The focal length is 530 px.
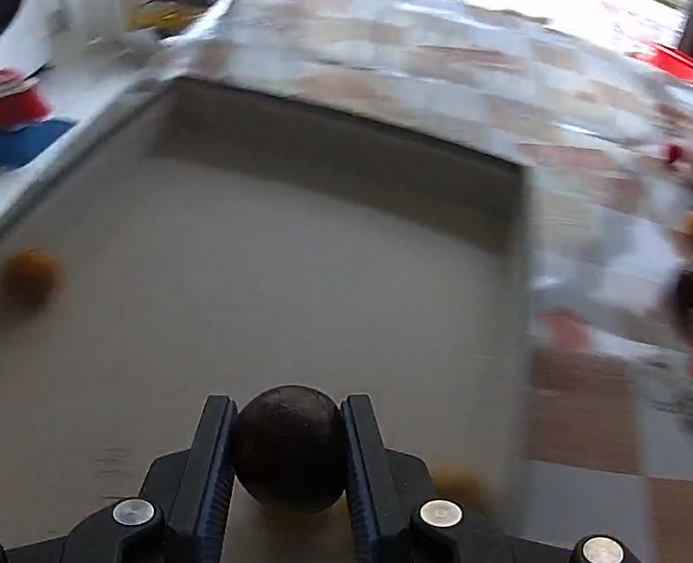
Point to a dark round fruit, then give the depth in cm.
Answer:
(285, 448), 10.3 cm

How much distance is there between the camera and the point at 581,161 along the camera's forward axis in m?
0.358

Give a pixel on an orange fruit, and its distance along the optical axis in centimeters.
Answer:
[30, 277], 18.5 centimeters

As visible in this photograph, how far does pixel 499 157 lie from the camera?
268mm

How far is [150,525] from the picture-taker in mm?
72

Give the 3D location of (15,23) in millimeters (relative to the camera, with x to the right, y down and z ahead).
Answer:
(-943, -757, 1202)

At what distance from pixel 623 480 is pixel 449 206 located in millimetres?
164

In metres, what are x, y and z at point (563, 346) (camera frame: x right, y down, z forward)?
(0.101, 0.030, 0.232)

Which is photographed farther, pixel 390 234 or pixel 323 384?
pixel 390 234

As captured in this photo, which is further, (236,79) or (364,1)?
(364,1)

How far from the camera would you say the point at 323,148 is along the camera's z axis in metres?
0.286

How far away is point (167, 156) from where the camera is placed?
0.901 ft

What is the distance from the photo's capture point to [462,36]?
496 millimetres

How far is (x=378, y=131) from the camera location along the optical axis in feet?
0.906

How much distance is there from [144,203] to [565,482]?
225mm

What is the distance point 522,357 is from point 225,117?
0.205m

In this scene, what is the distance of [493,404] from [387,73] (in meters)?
0.291

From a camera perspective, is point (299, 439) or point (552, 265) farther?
point (552, 265)

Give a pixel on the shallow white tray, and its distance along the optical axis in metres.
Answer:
[344, 167], 0.288 metres

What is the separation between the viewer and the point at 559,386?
216 millimetres
